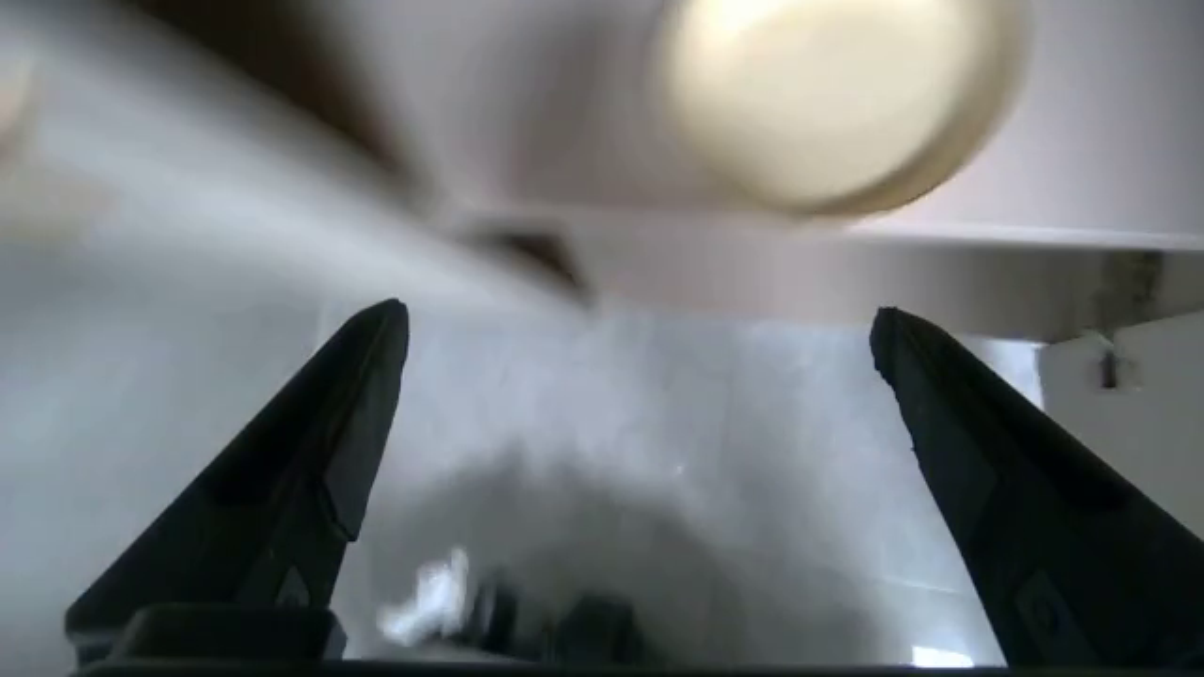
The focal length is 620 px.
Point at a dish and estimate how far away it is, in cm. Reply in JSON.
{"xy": [830, 94], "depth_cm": 27.5}
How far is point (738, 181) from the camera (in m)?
0.28
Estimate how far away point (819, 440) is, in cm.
64.2
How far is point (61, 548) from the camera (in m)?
0.56
